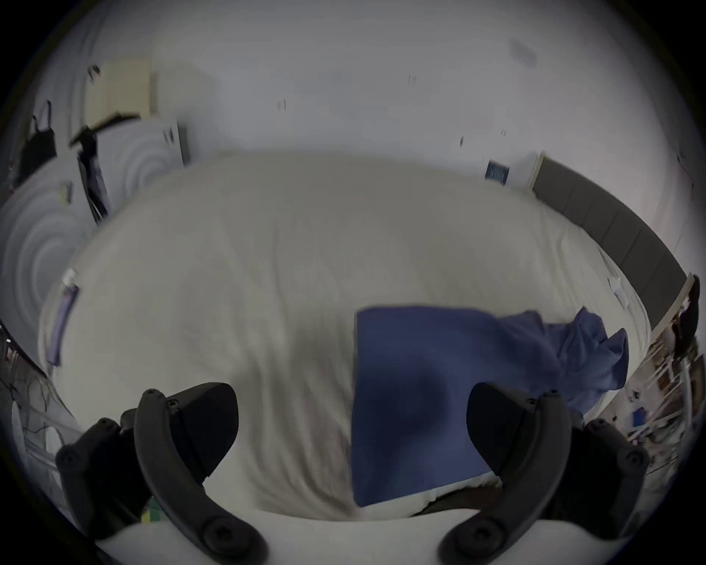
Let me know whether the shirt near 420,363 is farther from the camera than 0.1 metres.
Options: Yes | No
Yes
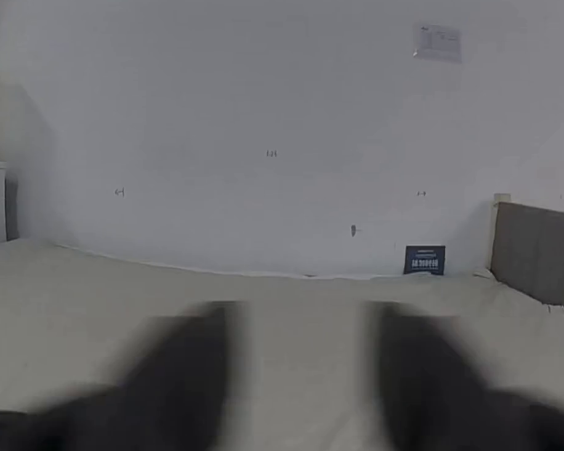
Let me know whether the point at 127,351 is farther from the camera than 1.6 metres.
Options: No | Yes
No
